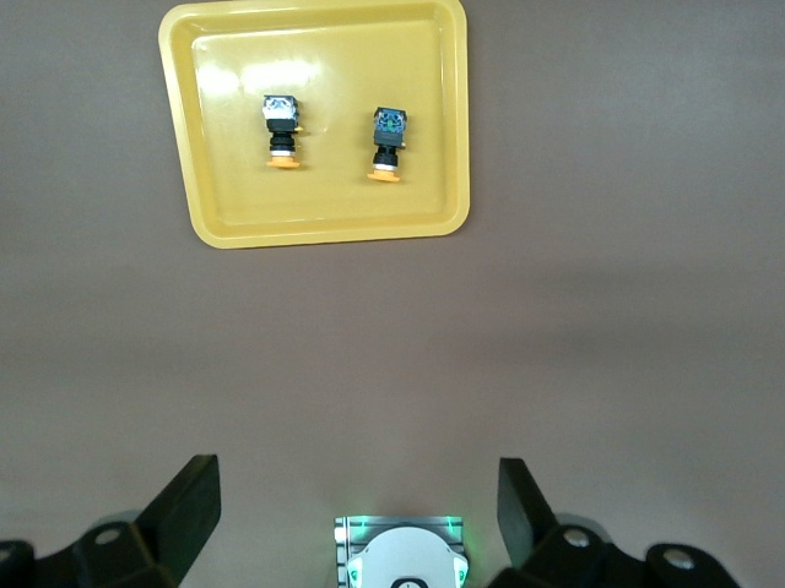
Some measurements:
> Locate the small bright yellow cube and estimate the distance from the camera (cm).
not visible
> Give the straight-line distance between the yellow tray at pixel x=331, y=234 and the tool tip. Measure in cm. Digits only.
44.4
